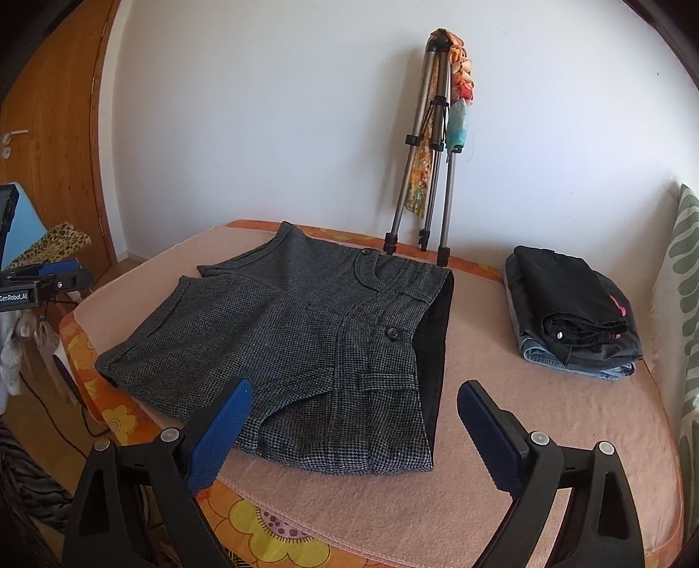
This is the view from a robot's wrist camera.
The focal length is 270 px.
* **point x=295, y=104 observed depth:** 60.1 centimetres
* **point x=524, y=389 depth (from camera):** 27.5 centimetres
* **depth margin point x=520, y=221 over point x=326, y=509:** 35.8 centimetres
* **distance from point x=295, y=104 to point x=326, y=509:** 79.8 centimetres
* **far object point x=216, y=486 vs point x=526, y=280:** Point x=526, y=280
* **measured depth of point x=475, y=390:** 9.0 centimetres
* **3D dist point x=526, y=280 to point x=475, y=390:** 38.3 centimetres
* **point x=520, y=221 / point x=216, y=486 distance:** 68.8 centimetres
